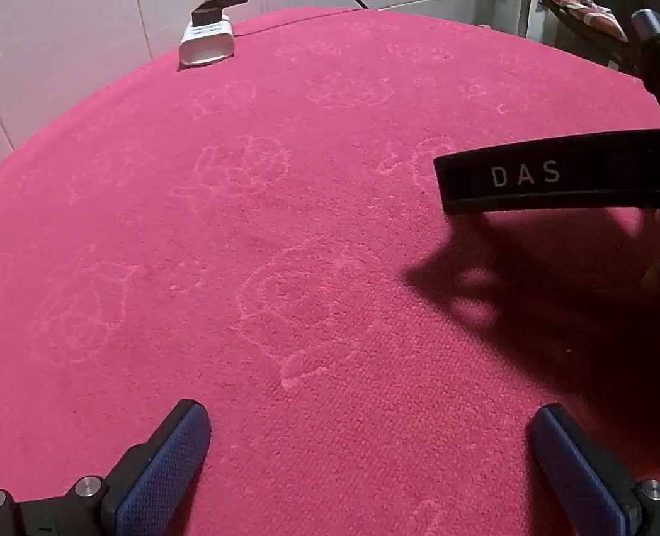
Q: How much extra depth does the spot at pixel (438, 147) have over the pink cloth-covered table at (351, 218), in centimetres? Answer in a sentence.
A: The offset in depth of the spot at pixel (438, 147) relative to the pink cloth-covered table at (351, 218) is 3.4 cm.
Q: How far off is the spot at pixel (324, 482) from whoever took this picture, in centimetres? Answer in a sentence.
A: The camera sees the spot at pixel (324, 482) at a depth of 9.6 cm.
Q: Can you tell how far the spot at pixel (456, 155) is from the camera, in centimetres? Answer in a sentence.
A: The camera sees the spot at pixel (456, 155) at a depth of 10.8 cm.
